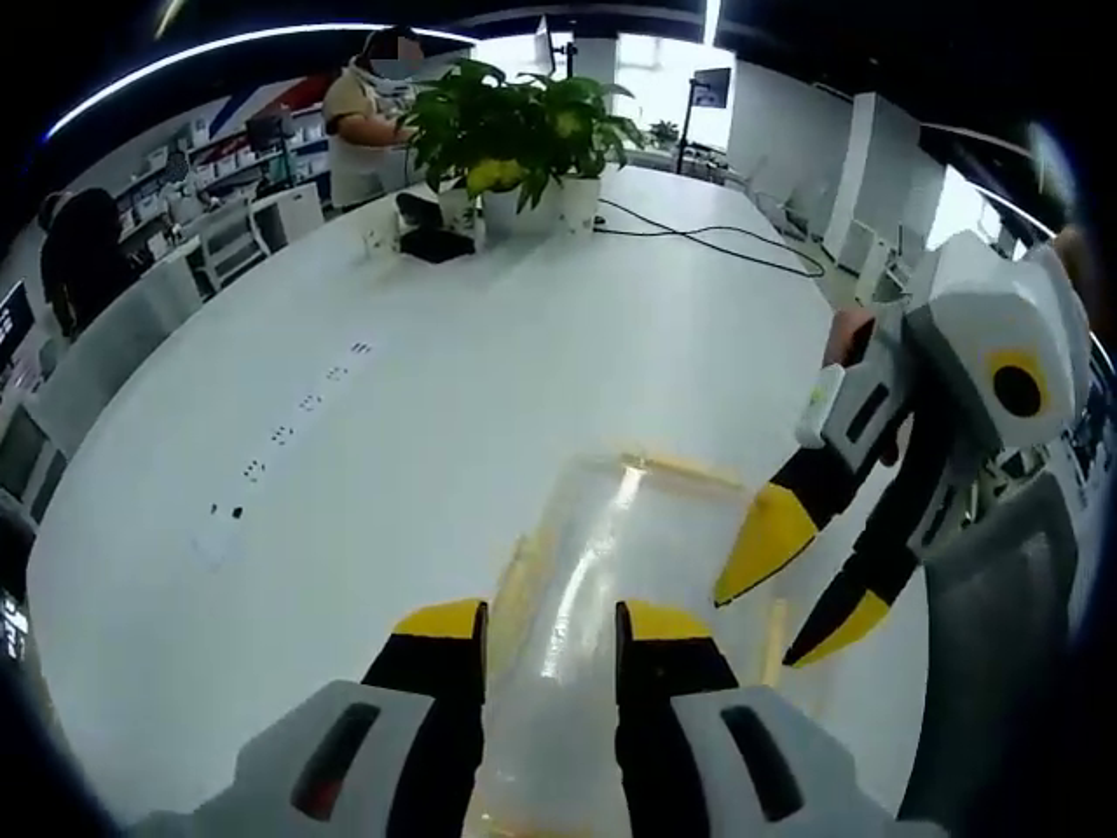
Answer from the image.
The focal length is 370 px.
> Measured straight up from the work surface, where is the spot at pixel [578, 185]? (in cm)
about 9.9 cm
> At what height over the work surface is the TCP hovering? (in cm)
about 8.2 cm
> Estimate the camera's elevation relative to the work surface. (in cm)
about 20.9 cm
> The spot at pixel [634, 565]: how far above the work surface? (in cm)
about 0.0 cm
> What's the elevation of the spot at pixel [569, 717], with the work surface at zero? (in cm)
about 0.0 cm
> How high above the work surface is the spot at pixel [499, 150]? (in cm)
about 16.0 cm
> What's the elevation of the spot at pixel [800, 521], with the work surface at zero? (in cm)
about 11.5 cm
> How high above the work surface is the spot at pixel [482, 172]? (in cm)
about 13.3 cm
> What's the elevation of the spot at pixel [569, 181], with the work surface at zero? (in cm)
about 10.6 cm
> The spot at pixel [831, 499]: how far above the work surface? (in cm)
about 12.0 cm
